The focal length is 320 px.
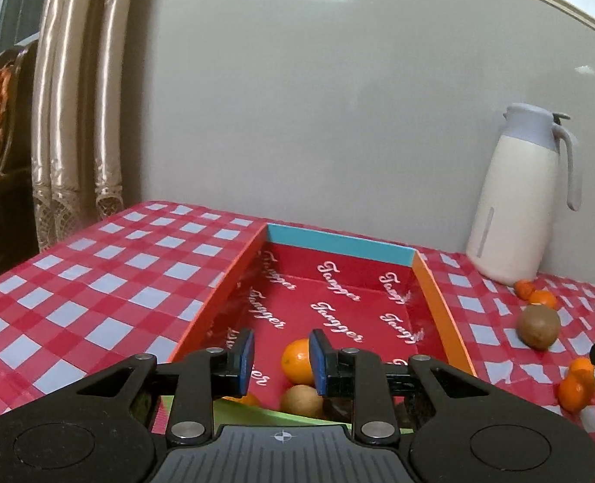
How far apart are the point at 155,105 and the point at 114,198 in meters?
0.208

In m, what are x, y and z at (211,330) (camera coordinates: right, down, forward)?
(-0.058, 0.059, 0.208)

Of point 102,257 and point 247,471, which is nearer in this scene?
point 247,471

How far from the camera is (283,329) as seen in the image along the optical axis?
27.4cm

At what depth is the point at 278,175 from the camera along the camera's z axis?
57.7cm

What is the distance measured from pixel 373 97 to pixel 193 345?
1.583 feet

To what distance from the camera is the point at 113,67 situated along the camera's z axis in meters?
0.490

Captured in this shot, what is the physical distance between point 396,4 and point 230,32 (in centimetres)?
30.2

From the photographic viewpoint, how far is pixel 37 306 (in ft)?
0.773

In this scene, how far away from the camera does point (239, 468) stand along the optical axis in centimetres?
4.8

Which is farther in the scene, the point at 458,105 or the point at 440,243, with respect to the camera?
the point at 440,243

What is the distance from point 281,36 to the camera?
49.1cm

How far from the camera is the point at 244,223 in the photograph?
0.514 meters

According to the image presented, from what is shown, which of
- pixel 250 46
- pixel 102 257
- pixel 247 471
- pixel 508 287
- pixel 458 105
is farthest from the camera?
pixel 250 46

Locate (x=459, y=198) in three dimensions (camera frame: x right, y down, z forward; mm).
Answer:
(285, -78, 521)

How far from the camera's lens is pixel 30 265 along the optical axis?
29.9 cm

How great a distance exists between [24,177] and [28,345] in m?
0.567

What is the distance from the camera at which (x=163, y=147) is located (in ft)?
1.978

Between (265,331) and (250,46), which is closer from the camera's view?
(265,331)

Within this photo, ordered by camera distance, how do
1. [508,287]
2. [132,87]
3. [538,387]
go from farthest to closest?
[132,87] → [508,287] → [538,387]

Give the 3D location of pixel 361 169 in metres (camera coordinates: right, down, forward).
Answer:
(0.110, -0.125, 0.544)

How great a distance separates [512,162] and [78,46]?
755 mm

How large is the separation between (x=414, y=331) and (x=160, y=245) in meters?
0.324
